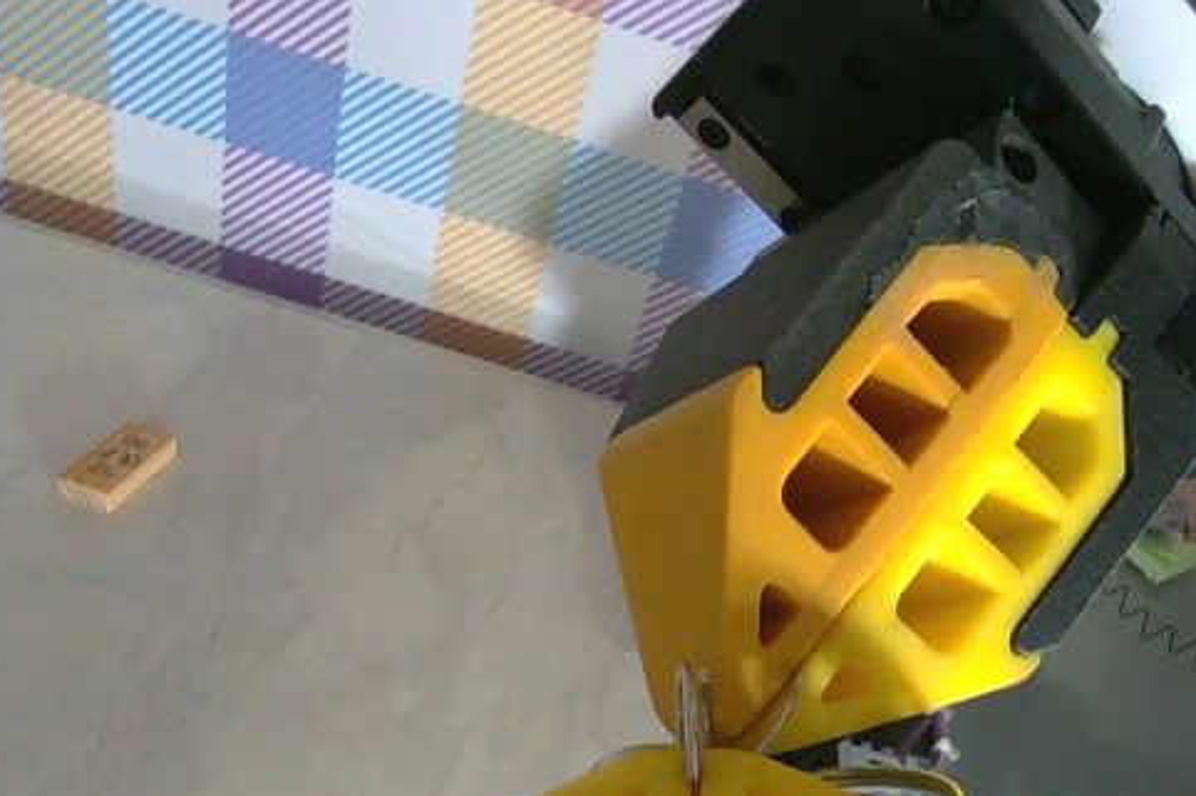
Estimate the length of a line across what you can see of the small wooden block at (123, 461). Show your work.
Physical size ~ 6.0 cm
Edge pixels: (75, 502), (159, 432)
Size in the image = sqrt((159 - 75)**2 + (502 - 432)**2) = 109 px
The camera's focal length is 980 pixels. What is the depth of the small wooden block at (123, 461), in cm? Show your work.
Distance from the camera = focal length * physical size / size in the image = 980 * 6.0 / 109 = 53.9 cm
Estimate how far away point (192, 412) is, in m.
0.615
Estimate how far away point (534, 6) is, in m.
0.681
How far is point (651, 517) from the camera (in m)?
0.111
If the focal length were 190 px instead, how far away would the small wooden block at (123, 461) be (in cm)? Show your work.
Distance from the camera = focal length * physical size / size in the image = 190 * 6.0 / 109 = 10.5 cm
